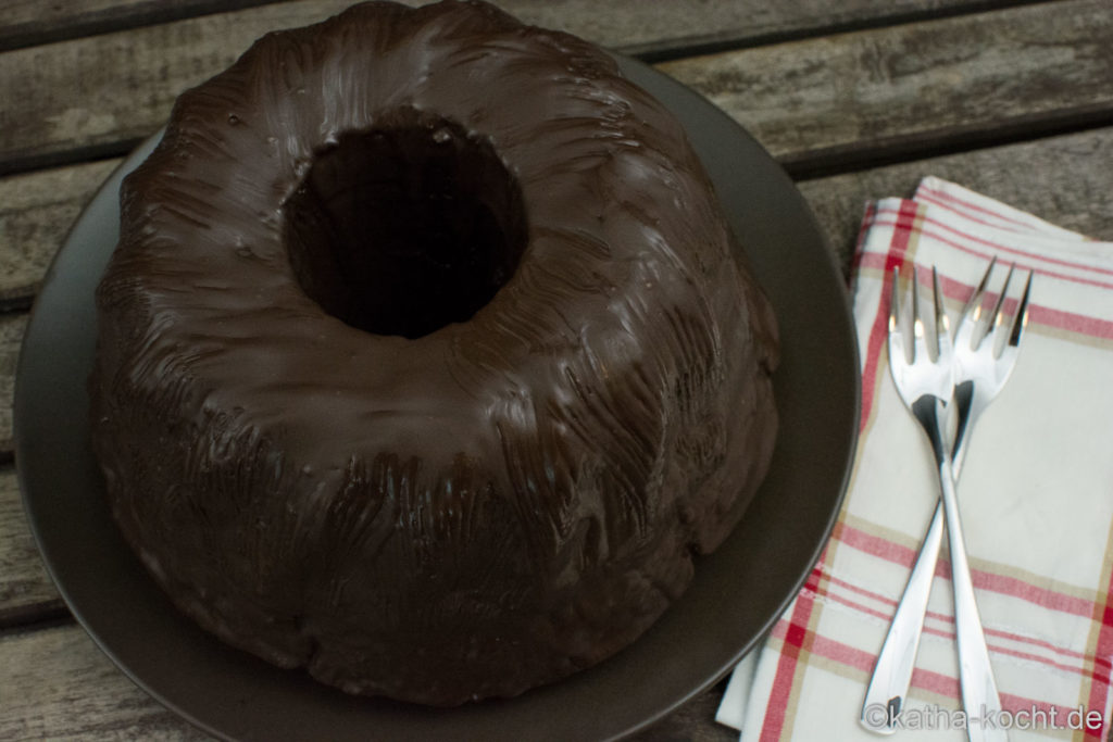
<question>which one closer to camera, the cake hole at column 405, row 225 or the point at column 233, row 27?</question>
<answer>Closer: the cake hole at column 405, row 225</answer>
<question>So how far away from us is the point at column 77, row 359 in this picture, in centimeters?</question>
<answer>It's roughly 46.8 centimeters from the lens.</answer>
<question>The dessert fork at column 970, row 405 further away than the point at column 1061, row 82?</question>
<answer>No</answer>
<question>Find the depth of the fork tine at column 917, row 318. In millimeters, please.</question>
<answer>503 millimeters or so.</answer>
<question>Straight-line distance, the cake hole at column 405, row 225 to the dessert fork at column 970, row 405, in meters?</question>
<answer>0.181 meters</answer>
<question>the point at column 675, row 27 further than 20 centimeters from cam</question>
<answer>Yes</answer>
